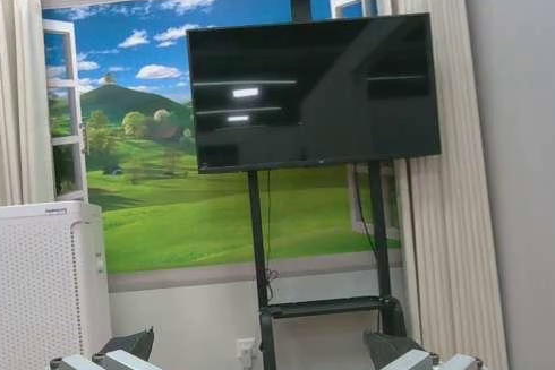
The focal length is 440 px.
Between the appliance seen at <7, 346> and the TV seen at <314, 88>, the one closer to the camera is the appliance.
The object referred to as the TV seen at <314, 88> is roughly 0.94 m long.
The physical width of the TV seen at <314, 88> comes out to 0.56 m.
